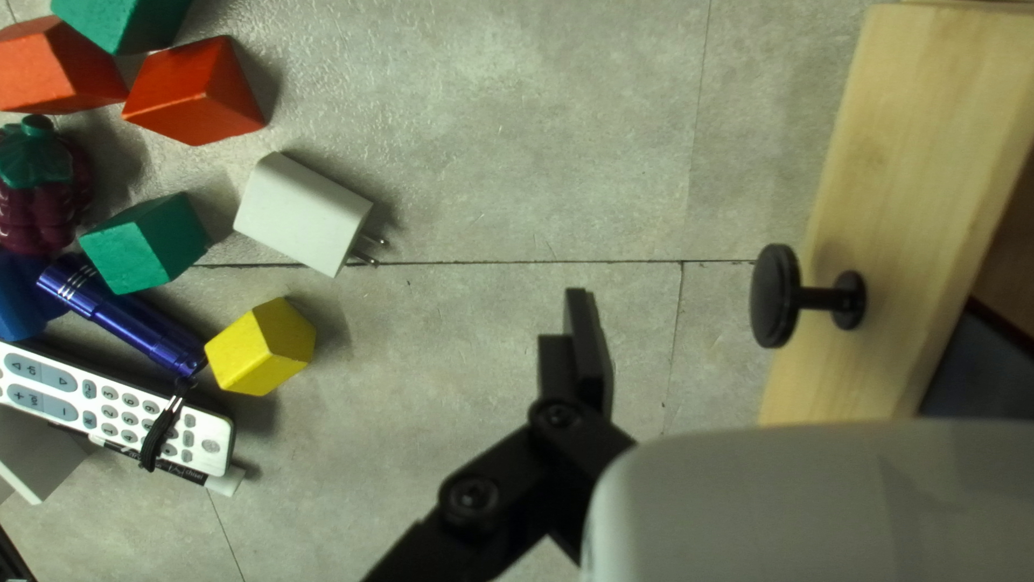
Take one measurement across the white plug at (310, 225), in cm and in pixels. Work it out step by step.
Real span ≈ 4.2 cm
Edge pixels: (294, 258), (332, 182)
Apparent span = √((332 − 294)² + (258 − 182)²) = 85 px
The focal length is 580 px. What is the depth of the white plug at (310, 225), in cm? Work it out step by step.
Distance from the camera = focal length × real span ÷ apparent span = 580 × 4.2 ÷ 85 = 28.7 cm
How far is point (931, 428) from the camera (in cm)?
8.2
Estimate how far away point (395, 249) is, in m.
0.302
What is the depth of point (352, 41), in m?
0.254
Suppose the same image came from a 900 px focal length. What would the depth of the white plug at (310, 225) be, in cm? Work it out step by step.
Distance from the camera = focal length × real span ÷ apparent span = 900 × 4.2 ÷ 85 = 44.5 cm
